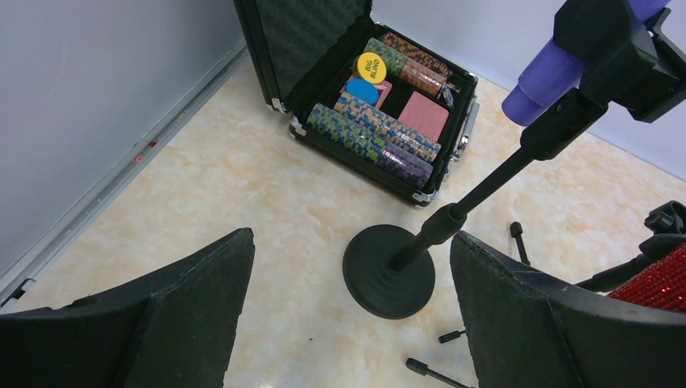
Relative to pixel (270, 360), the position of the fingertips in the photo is higher.
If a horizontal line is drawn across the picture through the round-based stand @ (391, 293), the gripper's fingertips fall above it.
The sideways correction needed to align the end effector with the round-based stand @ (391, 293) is 1.8 inches to the right.
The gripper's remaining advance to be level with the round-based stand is 3.2 inches.
